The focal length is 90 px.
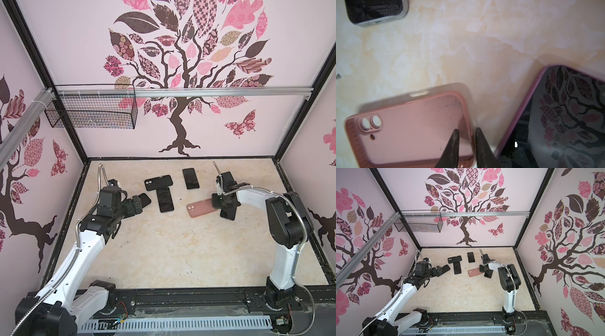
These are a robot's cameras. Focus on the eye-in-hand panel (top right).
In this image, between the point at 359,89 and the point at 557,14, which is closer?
the point at 557,14

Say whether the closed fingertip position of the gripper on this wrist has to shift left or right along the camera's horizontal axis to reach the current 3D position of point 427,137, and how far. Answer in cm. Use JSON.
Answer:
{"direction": "left", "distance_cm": 4.3}

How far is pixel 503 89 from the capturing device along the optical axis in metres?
0.089

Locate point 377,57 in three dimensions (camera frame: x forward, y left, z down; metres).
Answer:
(0.109, 0.103, -0.024)

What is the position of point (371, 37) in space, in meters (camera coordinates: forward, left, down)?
(0.108, 0.109, -0.045)

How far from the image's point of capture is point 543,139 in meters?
0.078

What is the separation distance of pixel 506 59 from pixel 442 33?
66 mm

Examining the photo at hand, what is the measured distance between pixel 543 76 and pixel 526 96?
0.020 m

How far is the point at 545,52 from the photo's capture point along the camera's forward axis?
0.080m

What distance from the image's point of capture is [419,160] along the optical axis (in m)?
0.112

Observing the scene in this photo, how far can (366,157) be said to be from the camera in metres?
0.125

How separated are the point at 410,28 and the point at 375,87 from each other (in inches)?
3.12

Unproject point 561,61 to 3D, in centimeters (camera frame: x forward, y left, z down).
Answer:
(7.9, -8.0, -1.4)

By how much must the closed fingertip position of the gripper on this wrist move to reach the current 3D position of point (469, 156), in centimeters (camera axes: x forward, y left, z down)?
(0.6, -0.4, 2.6)

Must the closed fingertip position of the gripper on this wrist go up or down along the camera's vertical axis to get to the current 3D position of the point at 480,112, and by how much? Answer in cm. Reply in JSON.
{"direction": "up", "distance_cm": 2.0}

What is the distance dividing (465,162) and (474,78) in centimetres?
8.4

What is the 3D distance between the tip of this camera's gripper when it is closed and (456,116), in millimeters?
18

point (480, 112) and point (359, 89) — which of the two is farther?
point (359, 89)

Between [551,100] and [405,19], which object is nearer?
[551,100]

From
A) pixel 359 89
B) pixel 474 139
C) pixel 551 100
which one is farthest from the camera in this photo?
pixel 359 89

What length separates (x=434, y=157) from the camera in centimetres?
10.8

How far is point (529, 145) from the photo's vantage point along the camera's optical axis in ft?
0.264

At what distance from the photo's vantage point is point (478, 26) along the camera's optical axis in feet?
0.287

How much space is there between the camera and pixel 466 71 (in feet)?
0.305

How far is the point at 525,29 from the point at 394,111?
6.25 inches

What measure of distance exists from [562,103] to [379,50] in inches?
7.27

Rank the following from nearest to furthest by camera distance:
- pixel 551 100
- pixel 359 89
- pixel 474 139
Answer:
pixel 551 100 < pixel 474 139 < pixel 359 89
